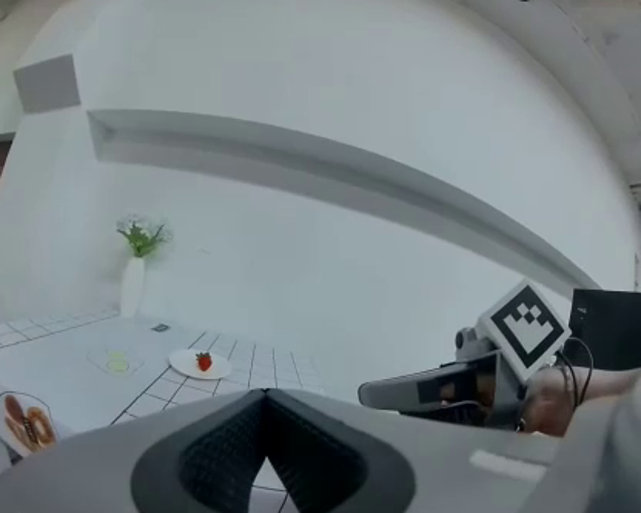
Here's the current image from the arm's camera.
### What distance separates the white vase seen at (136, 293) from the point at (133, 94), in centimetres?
About 70.7 cm.

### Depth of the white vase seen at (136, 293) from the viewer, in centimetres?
About 62.6 cm.

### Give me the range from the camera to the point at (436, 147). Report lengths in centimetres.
About 74.1 cm.

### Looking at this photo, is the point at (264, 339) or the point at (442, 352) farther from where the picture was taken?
The point at (442, 352).

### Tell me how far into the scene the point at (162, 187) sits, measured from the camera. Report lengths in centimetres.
About 72.0 cm.

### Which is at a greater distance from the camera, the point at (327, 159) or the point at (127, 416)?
The point at (327, 159).

